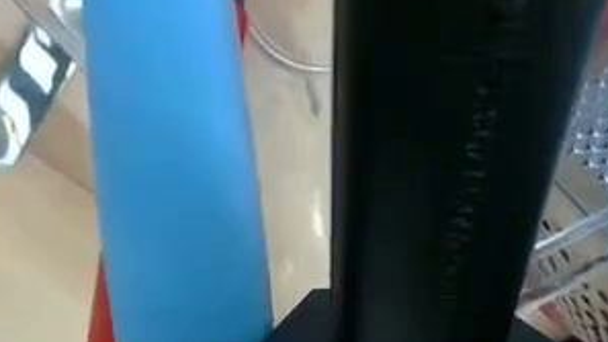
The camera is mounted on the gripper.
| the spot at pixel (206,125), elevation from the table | 12.1 cm |
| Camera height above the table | 19.7 cm |
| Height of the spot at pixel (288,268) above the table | 0.0 cm |
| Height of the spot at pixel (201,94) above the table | 11.9 cm |
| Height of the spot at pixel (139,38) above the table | 11.5 cm |
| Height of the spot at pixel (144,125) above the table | 12.1 cm |
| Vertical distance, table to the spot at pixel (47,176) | 0.0 cm |
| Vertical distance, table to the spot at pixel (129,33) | 11.5 cm |
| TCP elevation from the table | 12.1 cm |
